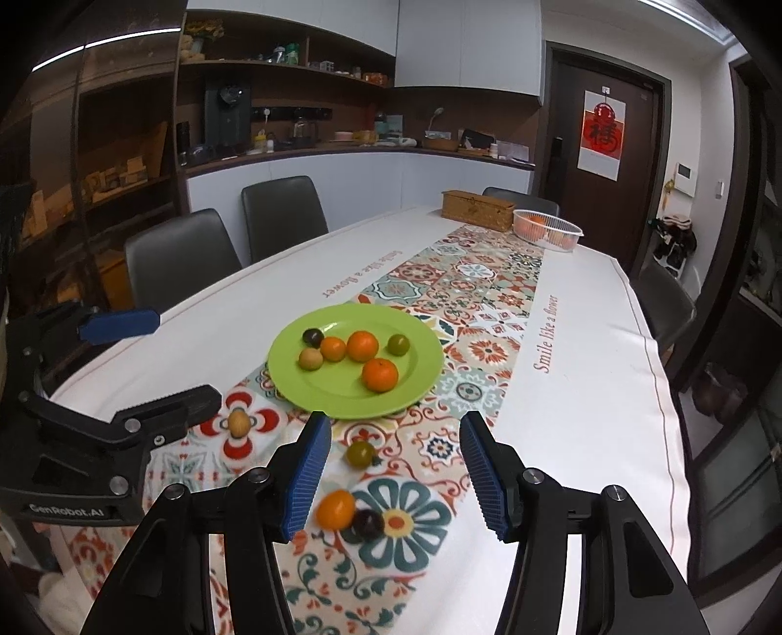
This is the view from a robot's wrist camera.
Question: Compared with the dark fruit at (368,524), is the tan fruit at (238,423) on the right or the left in the picture?
A: right B: left
Answer: B

Question: To bring the tan fruit at (238,423) to the green fruit at (360,455), should the robot move it toward the left or the right side of the image?
A: left B: right
Answer: B

Question: Which way across the photo must the green plate at (421,379) be dragged so that it reaches the tan fruit at (238,423)? Choose right or left.
A: right B: left
Answer: B

Question: With the camera as the reference point, is the green plate at (421,379) closer or farther than the dark fruit at (368,524)?
A: closer B: farther
Answer: B

